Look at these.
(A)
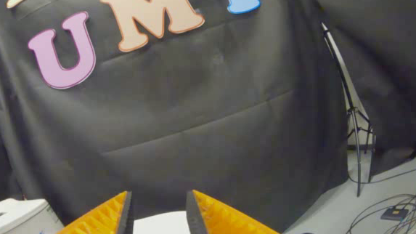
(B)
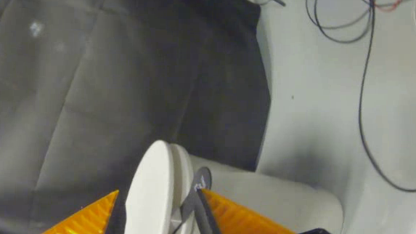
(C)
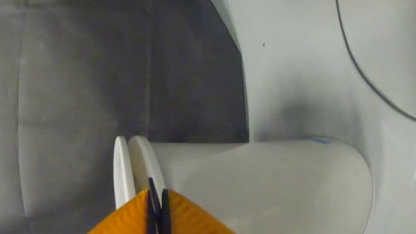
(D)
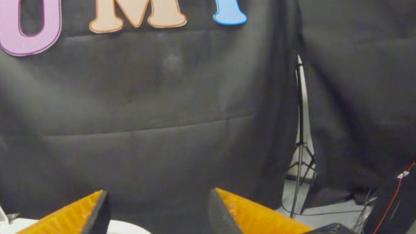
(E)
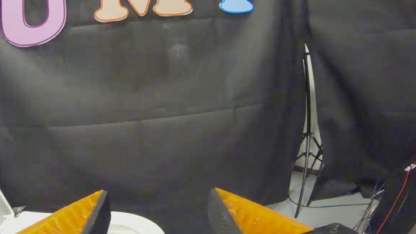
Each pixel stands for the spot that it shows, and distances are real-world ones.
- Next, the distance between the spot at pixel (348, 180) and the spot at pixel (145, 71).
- 42.3 in
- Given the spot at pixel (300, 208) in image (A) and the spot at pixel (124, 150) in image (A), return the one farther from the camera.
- the spot at pixel (300, 208) in image (A)
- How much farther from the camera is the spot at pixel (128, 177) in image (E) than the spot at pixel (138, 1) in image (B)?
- 4.5 in
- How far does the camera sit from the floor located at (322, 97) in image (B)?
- 16.6 in
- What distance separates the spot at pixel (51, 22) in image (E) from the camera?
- 20.0 in
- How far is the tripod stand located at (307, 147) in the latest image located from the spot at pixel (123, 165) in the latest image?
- 30.9 in
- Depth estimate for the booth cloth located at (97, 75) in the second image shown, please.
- 20.5 in
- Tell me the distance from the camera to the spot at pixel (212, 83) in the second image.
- 24.8 in
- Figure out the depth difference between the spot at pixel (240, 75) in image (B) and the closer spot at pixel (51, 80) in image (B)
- 7.0 in
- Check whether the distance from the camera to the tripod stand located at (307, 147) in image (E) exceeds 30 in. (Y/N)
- Y
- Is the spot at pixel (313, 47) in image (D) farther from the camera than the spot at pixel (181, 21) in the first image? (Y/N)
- Y
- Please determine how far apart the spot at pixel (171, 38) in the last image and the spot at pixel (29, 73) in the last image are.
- 17.4 in
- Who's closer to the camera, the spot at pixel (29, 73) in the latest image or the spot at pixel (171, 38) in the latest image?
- the spot at pixel (29, 73) in the latest image
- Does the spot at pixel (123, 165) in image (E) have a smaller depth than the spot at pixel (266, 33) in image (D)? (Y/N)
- Y
